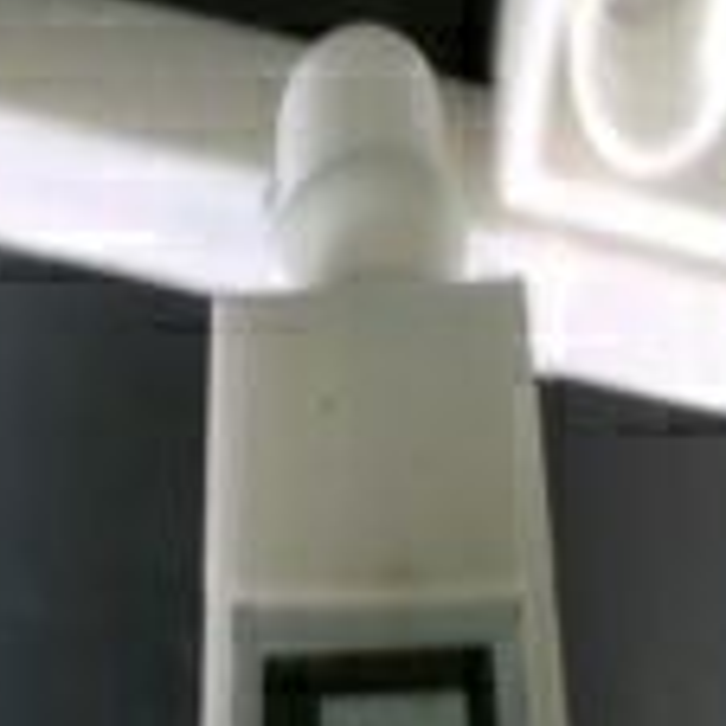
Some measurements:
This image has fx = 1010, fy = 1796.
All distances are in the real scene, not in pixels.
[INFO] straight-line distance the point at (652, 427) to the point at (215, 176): 12.7 cm
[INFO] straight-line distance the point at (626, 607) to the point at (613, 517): 2.3 cm
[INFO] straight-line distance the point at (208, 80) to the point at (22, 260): 7.4 cm
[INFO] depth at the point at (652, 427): 27.4 cm
